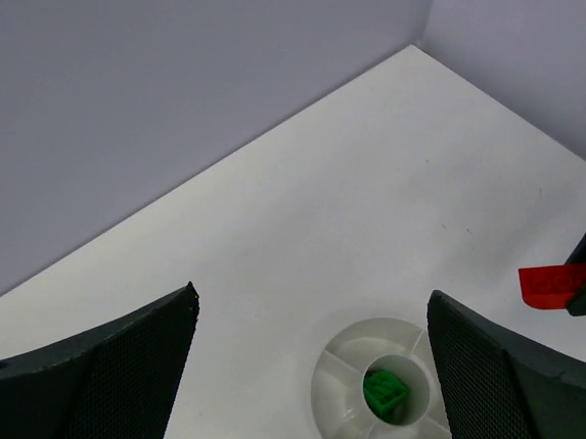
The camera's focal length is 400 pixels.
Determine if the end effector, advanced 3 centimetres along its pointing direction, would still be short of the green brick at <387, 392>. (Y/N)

Y

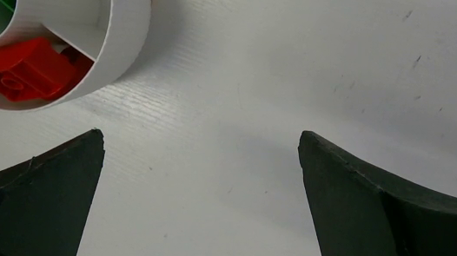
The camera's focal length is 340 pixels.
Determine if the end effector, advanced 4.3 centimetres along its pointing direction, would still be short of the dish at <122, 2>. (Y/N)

Y

